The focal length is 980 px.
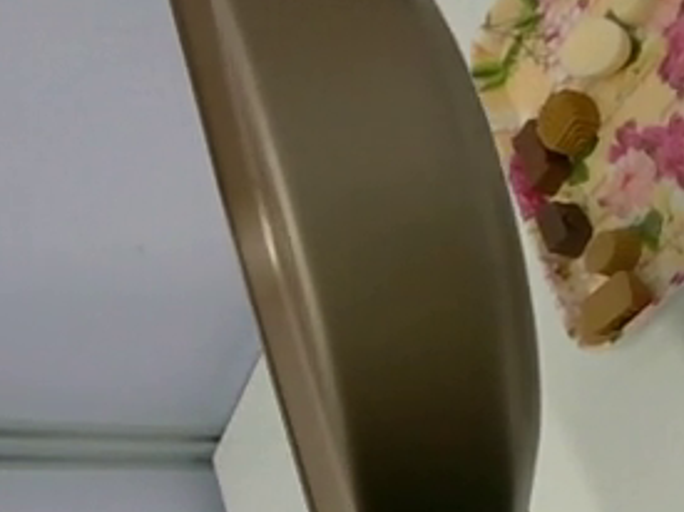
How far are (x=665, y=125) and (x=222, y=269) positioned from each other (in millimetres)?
426

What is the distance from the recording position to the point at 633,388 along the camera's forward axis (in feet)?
1.398

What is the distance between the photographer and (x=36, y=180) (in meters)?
0.684

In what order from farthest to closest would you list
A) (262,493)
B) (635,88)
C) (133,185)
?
(262,493) > (133,185) > (635,88)

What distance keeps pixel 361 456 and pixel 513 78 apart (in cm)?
49.0

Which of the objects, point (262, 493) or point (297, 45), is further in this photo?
point (262, 493)

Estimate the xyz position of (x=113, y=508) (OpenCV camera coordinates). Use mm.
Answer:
(-192, 214, 834)

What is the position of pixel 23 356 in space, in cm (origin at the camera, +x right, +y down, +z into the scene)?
(-24.3, 8.0, 78.6)

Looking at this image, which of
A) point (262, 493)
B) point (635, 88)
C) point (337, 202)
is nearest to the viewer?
point (337, 202)

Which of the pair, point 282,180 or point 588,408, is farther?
point 588,408

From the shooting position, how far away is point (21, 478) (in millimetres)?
823

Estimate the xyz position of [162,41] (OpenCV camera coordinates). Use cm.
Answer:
(-10.7, -12.9, 64.0)

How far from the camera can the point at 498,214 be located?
6.7 centimetres

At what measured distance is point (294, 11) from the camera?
0.066m

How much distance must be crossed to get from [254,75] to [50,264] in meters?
0.700

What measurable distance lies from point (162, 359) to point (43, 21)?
0.308m

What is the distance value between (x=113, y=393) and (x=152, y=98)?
0.286m

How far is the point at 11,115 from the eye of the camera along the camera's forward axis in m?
0.648

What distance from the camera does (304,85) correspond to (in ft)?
0.210

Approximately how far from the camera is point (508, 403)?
0.221 ft

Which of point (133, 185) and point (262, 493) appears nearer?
point (133, 185)

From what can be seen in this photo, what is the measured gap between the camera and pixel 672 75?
0.426m

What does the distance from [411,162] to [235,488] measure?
0.802 m
